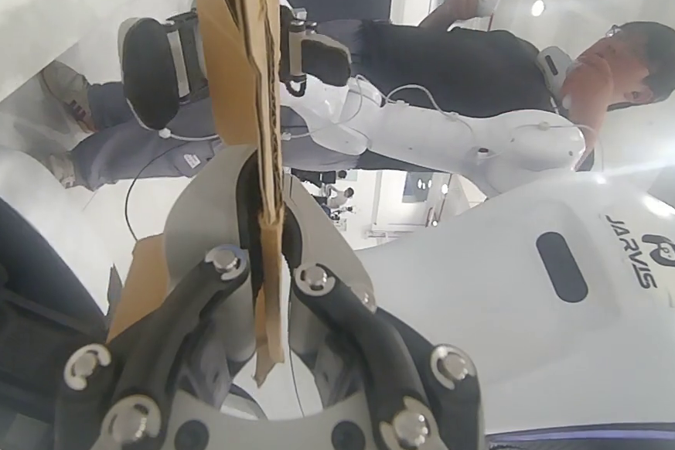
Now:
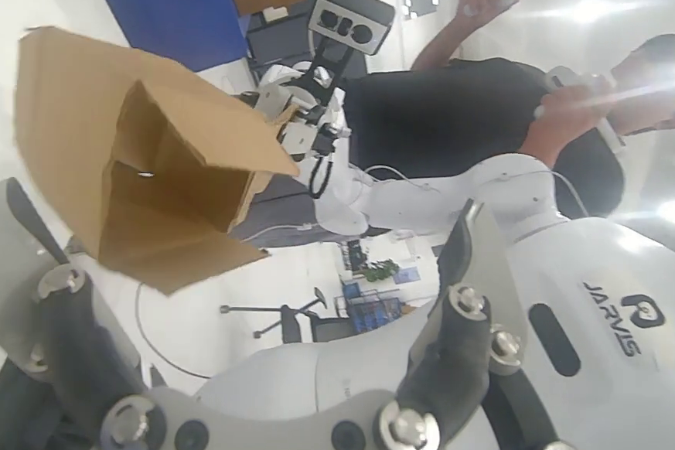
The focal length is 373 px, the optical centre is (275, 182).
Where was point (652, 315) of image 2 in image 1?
[673, 256]
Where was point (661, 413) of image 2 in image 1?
[668, 349]
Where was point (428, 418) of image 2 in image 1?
on the gripper
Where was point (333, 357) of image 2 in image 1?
hidden
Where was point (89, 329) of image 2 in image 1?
on the gripper
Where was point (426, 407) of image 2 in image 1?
on the gripper
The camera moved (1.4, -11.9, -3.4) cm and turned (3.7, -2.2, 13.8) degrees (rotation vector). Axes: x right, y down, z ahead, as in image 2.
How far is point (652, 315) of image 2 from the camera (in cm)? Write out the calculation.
Match in image 1: (673, 256)
Lens distortion: too large to triangulate
Estimated depth ≈ 30.3 cm
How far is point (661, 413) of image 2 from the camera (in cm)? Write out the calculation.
Match in image 1: (668, 349)
Lens distortion: too large to triangulate
Estimated depth ≈ 26.4 cm
